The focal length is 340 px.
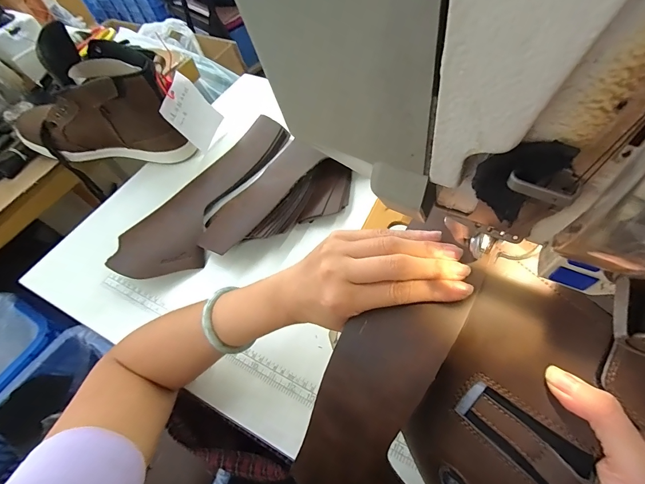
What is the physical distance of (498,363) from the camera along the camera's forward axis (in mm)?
210

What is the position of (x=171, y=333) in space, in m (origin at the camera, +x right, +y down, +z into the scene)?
(-0.142, 0.087, 0.340)

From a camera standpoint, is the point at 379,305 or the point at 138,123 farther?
the point at 138,123

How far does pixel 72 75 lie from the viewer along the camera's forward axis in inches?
19.43

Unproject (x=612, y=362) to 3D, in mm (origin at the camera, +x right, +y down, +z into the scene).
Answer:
(164, 68, 183)

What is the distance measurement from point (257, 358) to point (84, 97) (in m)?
0.403

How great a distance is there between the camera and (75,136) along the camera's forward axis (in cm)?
56.1

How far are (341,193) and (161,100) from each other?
11.33 inches

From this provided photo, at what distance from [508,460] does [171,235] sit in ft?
1.475

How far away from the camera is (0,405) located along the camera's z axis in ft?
1.978

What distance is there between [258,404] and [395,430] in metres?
0.195

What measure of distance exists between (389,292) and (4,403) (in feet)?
2.354

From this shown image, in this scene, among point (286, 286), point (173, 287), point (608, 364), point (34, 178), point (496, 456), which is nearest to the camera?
point (608, 364)

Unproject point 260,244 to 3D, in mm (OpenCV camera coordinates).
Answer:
(-81, 2, 465)

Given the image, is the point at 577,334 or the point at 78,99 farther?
the point at 78,99

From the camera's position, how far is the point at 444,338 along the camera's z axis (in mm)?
209

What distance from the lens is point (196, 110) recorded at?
56.4 centimetres

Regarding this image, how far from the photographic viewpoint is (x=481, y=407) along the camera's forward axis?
21.5 cm

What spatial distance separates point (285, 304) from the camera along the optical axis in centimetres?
27.4

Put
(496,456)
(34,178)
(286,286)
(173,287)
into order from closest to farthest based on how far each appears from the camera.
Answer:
(496,456), (286,286), (173,287), (34,178)

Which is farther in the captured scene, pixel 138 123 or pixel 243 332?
pixel 138 123

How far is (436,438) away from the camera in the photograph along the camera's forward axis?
244mm
